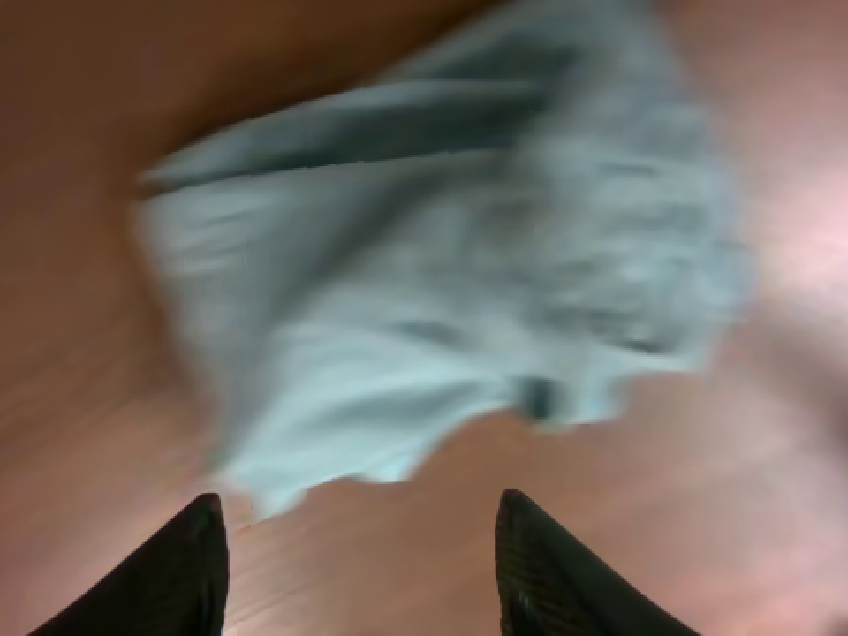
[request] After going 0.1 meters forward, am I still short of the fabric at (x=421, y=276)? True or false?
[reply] True
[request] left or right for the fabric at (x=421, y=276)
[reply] Right
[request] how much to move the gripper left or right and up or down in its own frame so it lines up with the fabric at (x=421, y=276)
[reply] 0.025 meters to the right, 0.021 meters down
